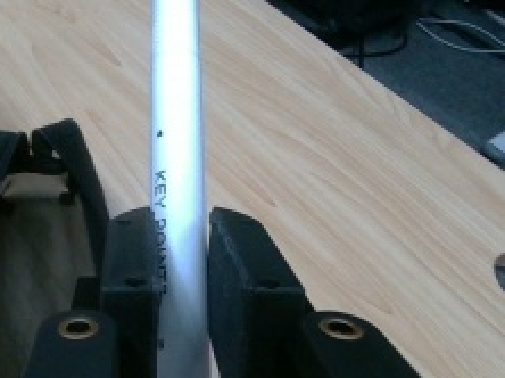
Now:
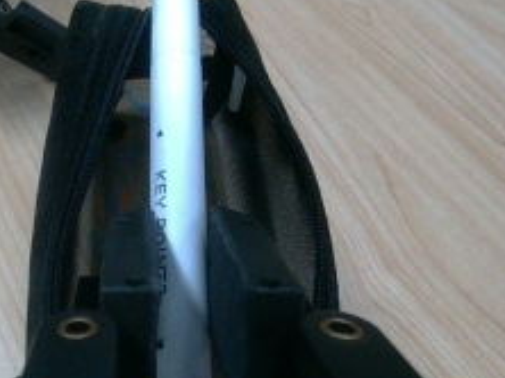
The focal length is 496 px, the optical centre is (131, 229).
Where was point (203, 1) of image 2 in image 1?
[55, 126]
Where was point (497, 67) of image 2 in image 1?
[269, 152]
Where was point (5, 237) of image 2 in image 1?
out of view
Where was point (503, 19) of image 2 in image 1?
[274, 119]
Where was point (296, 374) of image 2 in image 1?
on the gripper
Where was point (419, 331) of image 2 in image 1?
hidden
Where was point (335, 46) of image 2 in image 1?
hidden
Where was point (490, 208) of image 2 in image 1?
hidden
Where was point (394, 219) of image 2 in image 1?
hidden
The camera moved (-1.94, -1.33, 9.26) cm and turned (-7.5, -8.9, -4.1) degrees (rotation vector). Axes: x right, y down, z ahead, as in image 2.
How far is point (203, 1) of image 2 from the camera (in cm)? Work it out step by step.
In image 1: (55, 126)
Lens distortion: small
With the camera's turn undone = (55, 126) rotated by (7.5, 8.9, 4.1) degrees = (141, 55)
Parallax in x = 141 - 203 = -62 px
Pixels from centre = 141 - 131 = 10 px
Depth = (focal length · move right - pixels from centre · move ahead) / parallax = (496 · (-1.94) - 10 · 9.26) / (-62) = (-962.24 - 92.6) / (-62) = -1054.84 / (-62) = 17.0 cm
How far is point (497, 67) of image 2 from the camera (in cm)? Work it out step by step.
In image 1: (269, 152)
Lens distortion: small
With the camera's turn undone = (269, 152) rotated by (7.5, 8.9, 4.1) degrees = (370, 91)
Parallax in x = 370 - 497 = -127 px
Pixels from centre = 370 - 131 = 239 px
Depth = (focal length · move right - pixels from centre · move ahead) / parallax = (496 · (-1.94) - 239 · 9.26) / (-127) = (-962.24 - 2213.14) / (-127) = -3175.38 / (-127) = 25.0 cm
